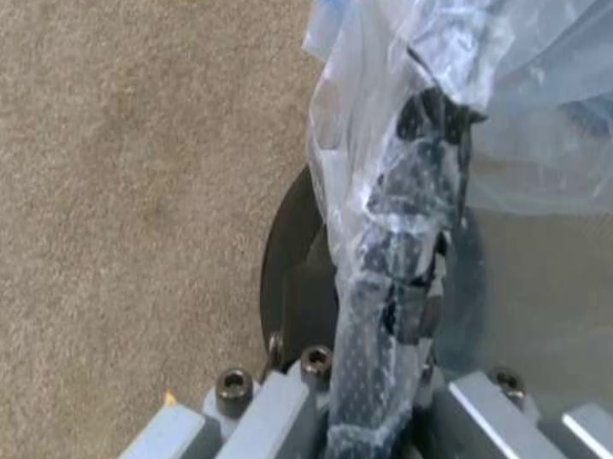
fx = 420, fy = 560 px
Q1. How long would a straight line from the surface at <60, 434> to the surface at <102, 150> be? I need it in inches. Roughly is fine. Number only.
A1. 7

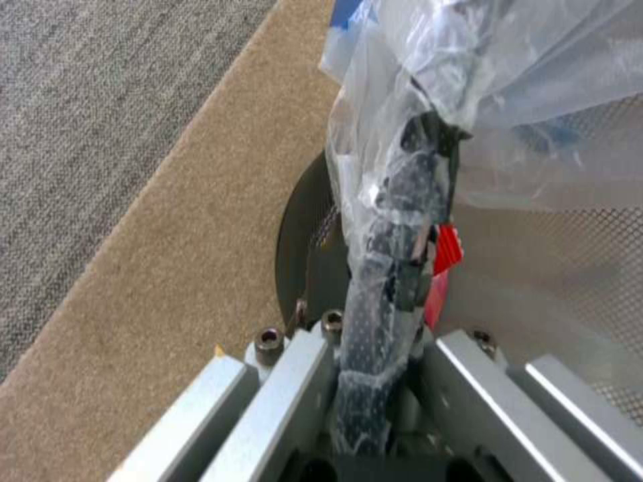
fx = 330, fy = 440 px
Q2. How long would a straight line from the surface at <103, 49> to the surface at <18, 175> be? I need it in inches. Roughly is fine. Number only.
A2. 6

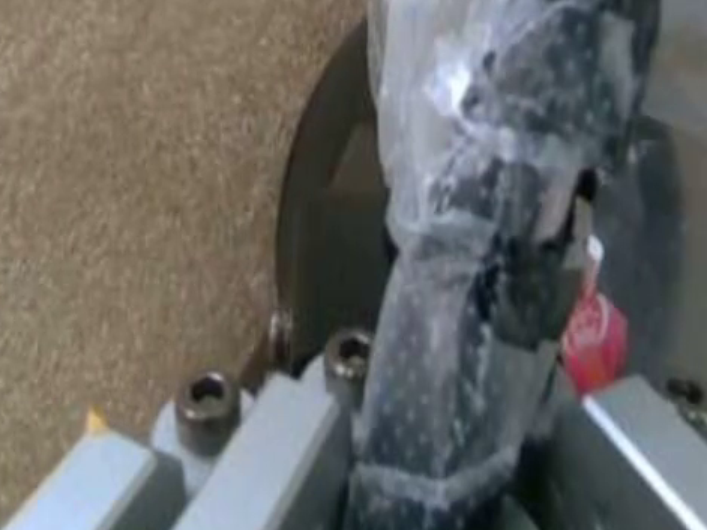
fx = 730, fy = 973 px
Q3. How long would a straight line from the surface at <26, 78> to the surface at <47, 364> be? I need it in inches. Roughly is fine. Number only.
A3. 4

